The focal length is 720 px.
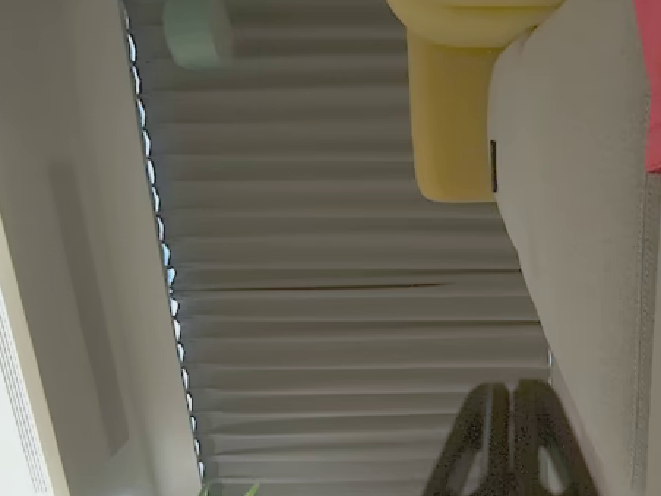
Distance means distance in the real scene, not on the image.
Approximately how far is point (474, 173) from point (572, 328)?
222.8 cm

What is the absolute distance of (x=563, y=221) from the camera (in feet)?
2.689

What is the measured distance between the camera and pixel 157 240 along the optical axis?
13.752 feet

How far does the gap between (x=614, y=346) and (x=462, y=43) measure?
6.118ft

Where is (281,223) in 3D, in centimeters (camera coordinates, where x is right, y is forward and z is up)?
(-24.4, 407.8, 12.5)

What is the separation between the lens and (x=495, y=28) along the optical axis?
1.900 m

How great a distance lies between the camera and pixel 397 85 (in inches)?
150.93

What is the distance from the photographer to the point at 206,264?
4.207 metres

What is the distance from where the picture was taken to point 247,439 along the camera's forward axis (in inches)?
173.55

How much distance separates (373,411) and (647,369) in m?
3.723

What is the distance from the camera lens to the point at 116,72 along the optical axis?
403.2 cm

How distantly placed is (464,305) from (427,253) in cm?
35.5

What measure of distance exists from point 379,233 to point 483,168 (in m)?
1.145

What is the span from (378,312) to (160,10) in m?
1.832

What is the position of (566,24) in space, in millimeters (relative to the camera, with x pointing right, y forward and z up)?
(291, 893, 280)

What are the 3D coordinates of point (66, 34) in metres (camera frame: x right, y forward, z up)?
(-1.237, 4.030, 1.016)

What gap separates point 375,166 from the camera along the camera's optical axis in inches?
154.88

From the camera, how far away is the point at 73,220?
4.024 m
